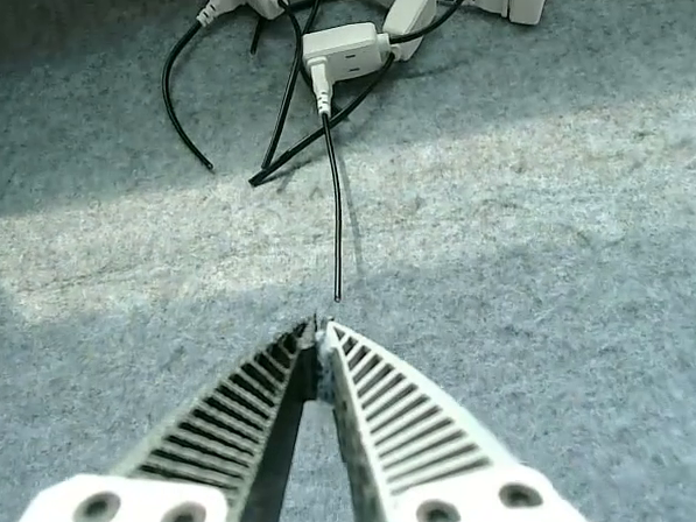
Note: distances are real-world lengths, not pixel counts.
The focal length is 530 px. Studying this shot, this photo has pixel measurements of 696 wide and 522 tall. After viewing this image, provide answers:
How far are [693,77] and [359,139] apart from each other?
0.213m

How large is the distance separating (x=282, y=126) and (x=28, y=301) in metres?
0.185

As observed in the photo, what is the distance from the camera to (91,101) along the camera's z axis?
1.170ft

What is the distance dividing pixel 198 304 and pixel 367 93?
6.59 inches

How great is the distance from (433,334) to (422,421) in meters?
0.199

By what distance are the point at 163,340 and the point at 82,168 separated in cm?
13.1

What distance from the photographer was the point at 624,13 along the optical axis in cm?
35.0

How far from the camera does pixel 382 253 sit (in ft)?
1.007

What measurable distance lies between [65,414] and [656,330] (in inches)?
12.70

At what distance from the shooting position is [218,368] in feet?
0.955

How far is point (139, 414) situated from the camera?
0.938 ft

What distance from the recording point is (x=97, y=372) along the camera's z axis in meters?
0.295

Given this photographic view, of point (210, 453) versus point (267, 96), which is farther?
point (267, 96)

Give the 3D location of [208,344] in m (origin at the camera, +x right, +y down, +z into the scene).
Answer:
(-0.079, 0.047, 0.296)

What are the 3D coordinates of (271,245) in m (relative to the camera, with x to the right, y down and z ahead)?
(-0.046, -0.009, 0.314)

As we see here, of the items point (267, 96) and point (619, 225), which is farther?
point (267, 96)

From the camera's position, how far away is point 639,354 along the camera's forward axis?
28.0 centimetres

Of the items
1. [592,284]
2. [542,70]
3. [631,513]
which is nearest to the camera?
[631,513]

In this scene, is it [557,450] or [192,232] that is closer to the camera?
[557,450]

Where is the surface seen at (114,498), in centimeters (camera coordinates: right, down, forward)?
(-3.2, 3.3, 7.3)

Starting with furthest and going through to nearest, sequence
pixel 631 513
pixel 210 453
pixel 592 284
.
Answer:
pixel 592 284 → pixel 631 513 → pixel 210 453

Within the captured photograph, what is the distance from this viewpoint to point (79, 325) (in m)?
0.305

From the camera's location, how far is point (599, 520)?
255 mm
